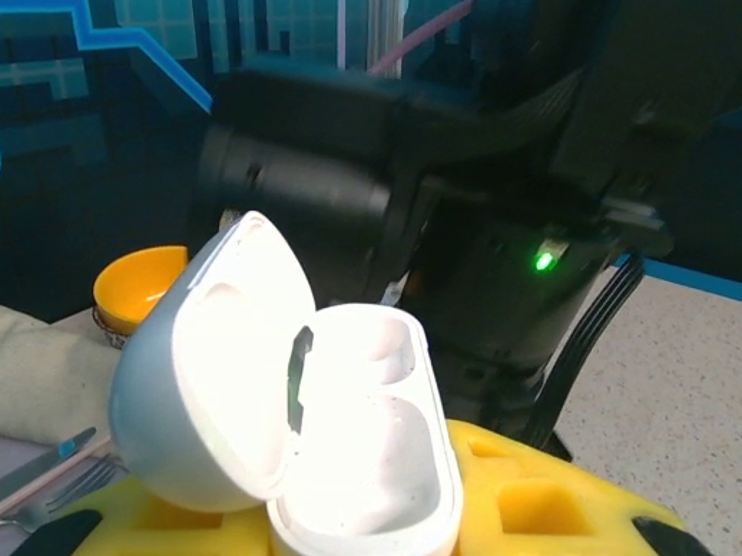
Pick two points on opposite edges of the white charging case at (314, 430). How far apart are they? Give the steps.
Physical span: about 3.9 cm
Opposite edges: (157, 307), (456, 540)
Apparent span = sqrt((456 - 157)^2 + (540 - 307)^2) = 379 px
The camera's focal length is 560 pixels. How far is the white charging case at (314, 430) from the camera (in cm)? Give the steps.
Depth = focal length * physical span / apparent span = 560 * 3.9 / 379 = 5.8 cm
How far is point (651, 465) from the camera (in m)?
0.384
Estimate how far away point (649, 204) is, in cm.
13.6
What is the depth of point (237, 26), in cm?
63.3
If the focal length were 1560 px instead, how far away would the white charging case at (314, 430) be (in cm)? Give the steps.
Depth = focal length * physical span / apparent span = 1560 * 3.9 / 379 = 16.1 cm
